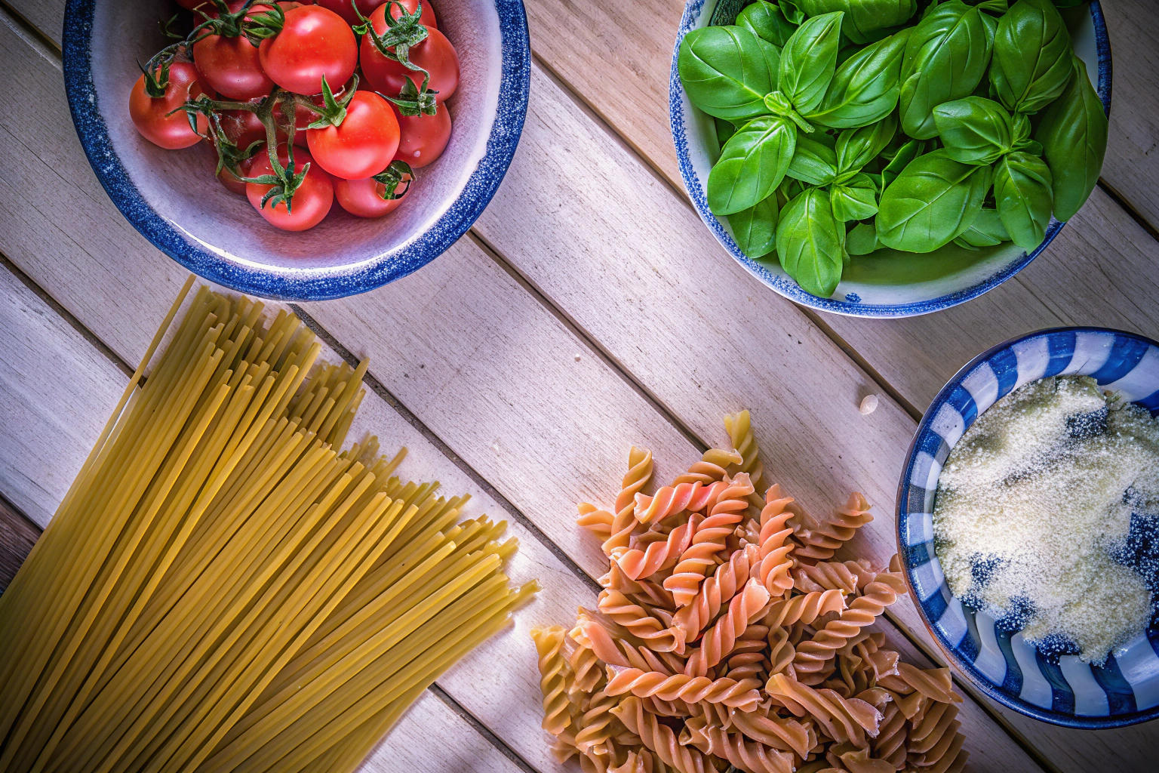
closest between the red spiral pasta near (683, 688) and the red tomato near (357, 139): red tomato
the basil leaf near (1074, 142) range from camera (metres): 0.23
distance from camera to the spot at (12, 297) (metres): 0.30
